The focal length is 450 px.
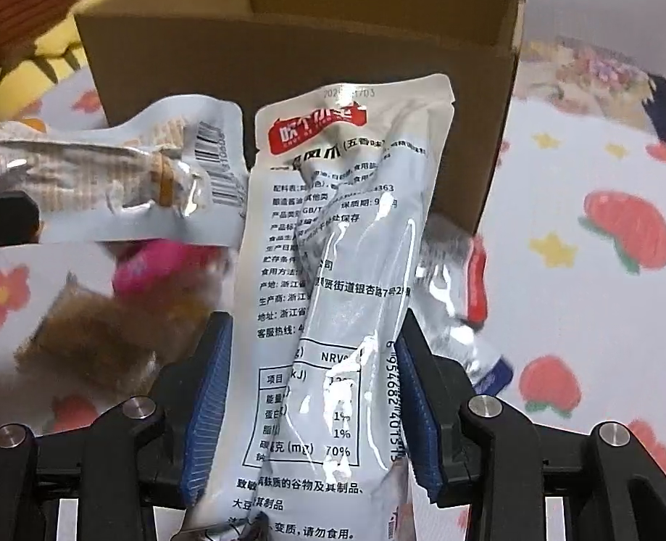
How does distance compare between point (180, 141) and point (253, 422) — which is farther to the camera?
point (180, 141)

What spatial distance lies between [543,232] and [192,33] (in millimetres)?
248

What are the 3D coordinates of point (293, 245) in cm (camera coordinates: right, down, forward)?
(-1.0, -0.6, 10.9)

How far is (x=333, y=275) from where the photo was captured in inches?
3.78

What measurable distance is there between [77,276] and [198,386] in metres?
0.212

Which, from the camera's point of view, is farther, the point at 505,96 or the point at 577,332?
the point at 577,332

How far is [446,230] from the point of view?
9.72 inches

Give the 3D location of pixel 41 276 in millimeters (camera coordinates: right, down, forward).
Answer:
(-187, 10, 245)

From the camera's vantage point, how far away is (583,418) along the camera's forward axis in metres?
0.186

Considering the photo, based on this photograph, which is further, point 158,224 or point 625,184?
point 625,184

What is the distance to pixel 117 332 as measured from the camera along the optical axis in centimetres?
20.9

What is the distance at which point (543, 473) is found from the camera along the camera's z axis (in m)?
0.065

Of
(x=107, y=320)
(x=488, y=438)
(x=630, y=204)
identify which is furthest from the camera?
(x=630, y=204)

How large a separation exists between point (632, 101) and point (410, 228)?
4.119 feet

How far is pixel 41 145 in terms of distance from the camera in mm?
105

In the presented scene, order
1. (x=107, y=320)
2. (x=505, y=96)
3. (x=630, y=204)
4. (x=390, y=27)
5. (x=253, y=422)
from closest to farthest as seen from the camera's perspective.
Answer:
(x=253, y=422), (x=505, y=96), (x=107, y=320), (x=630, y=204), (x=390, y=27)

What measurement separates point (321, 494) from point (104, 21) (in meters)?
0.301

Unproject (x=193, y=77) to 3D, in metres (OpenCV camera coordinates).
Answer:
(-0.087, -0.118, 0.248)

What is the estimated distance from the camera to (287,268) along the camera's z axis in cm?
10.7

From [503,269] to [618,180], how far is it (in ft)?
0.489

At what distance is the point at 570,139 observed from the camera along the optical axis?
32.8cm

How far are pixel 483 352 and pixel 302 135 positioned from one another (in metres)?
0.145

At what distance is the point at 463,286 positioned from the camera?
0.752ft
